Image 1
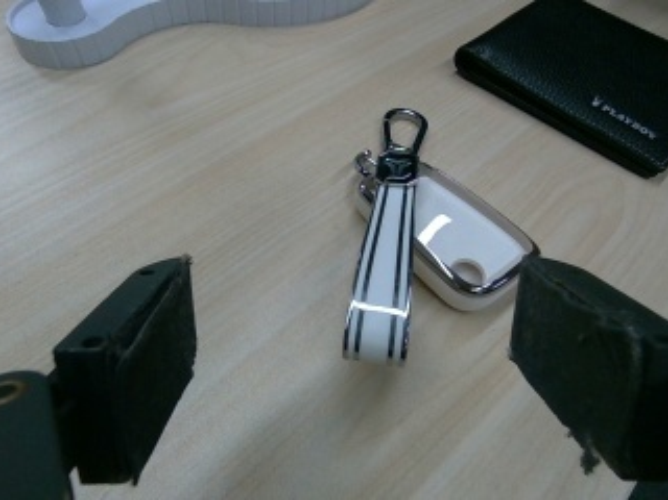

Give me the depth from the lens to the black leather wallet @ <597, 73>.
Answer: 24.3 centimeters
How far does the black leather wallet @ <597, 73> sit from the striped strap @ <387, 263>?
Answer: 19.0 centimeters
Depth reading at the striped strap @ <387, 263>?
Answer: 13.8 centimeters
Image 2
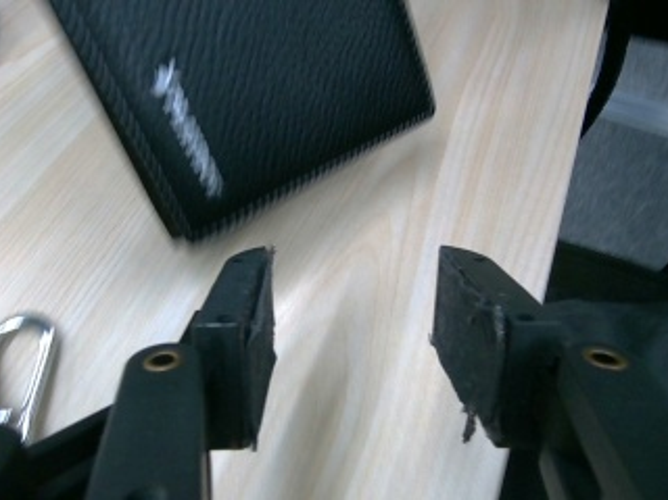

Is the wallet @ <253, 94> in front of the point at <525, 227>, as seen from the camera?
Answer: Yes
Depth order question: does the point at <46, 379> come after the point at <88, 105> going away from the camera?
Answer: No
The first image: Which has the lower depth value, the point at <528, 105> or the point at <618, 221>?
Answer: The point at <618, 221>
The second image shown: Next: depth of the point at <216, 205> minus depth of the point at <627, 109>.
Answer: -100.1 centimeters
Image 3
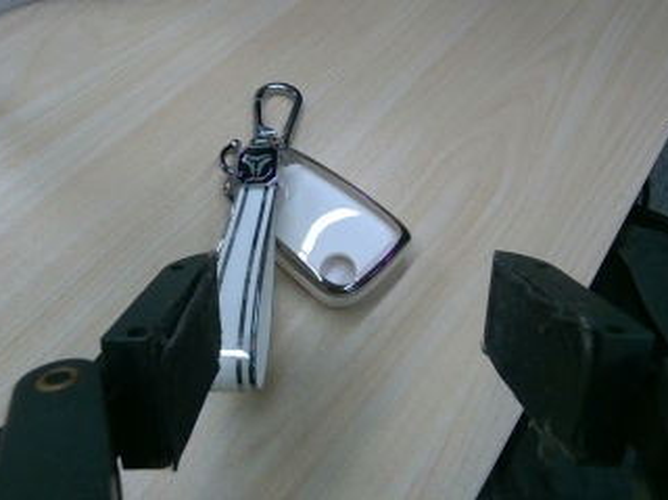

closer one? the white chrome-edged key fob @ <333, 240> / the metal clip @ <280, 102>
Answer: The white chrome-edged key fob
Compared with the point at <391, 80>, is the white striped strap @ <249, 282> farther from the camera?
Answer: No
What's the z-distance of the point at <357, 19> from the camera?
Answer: 24.1 centimeters
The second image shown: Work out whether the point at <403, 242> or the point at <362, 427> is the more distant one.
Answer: The point at <403, 242>
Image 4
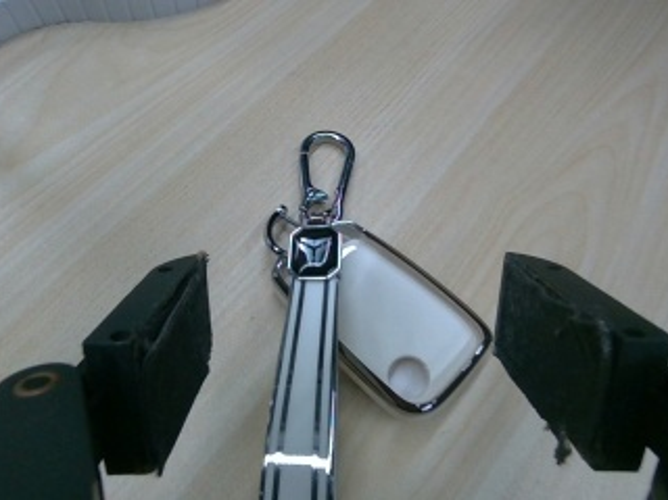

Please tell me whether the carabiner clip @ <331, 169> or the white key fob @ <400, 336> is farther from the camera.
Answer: The carabiner clip
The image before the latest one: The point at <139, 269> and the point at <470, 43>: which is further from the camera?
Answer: The point at <470, 43>
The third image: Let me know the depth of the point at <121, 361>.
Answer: 6.5 centimeters
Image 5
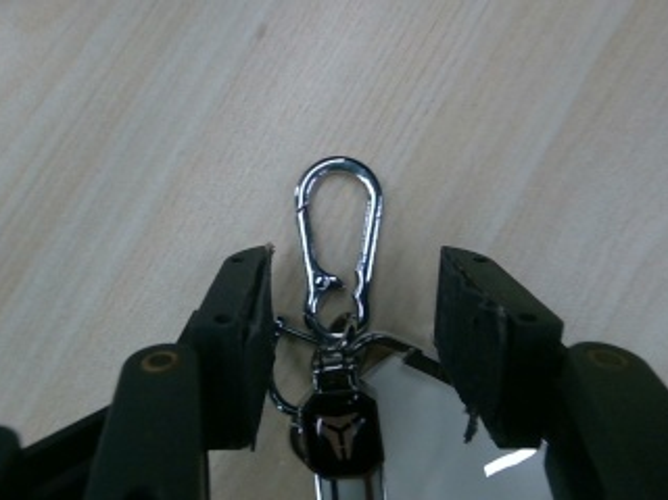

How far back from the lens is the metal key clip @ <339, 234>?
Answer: 11.9 centimeters
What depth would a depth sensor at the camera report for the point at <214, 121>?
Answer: 12.0 centimeters
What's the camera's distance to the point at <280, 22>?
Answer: 12.2 centimeters
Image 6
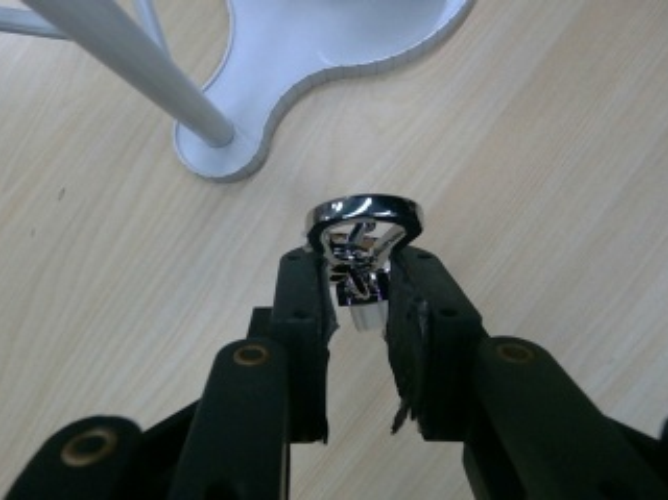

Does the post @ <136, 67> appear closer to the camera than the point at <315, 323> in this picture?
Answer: No
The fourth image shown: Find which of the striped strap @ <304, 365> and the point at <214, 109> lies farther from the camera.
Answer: The point at <214, 109>
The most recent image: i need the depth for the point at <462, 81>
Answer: 27.7 centimeters
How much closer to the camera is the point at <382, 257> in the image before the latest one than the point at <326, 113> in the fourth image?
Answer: 7.4 centimeters
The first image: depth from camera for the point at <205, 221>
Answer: 18.1 centimeters
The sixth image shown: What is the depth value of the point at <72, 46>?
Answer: 30.8 centimeters
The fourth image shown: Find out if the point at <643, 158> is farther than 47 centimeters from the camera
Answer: No
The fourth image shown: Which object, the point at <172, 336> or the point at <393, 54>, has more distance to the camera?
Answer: The point at <393, 54>
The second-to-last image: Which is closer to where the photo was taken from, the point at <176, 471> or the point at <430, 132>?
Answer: The point at <176, 471>
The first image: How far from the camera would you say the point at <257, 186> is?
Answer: 19.4 centimeters
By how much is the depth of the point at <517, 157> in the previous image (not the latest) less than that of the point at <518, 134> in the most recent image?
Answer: 15.2 centimeters
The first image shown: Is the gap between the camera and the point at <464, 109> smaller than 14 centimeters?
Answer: No
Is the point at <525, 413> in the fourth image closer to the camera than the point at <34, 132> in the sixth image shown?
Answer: Yes
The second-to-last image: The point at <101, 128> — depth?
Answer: 12.0 centimeters
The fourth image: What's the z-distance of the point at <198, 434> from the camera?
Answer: 13.6 centimeters
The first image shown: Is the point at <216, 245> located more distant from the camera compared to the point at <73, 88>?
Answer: No
